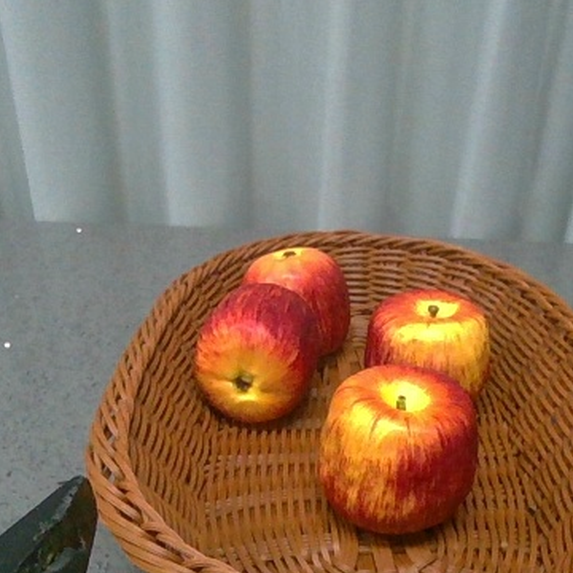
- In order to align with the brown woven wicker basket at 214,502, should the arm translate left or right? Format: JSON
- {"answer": "left"}
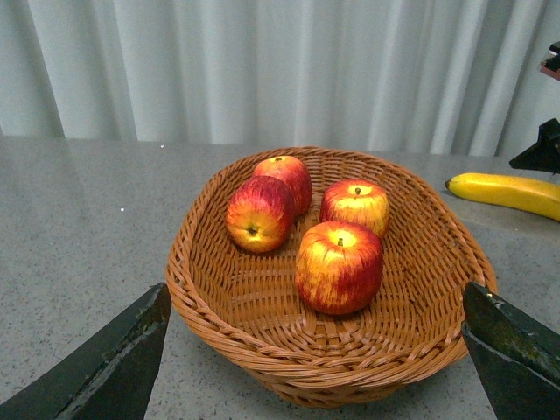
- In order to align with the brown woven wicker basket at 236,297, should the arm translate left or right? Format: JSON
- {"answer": "left"}
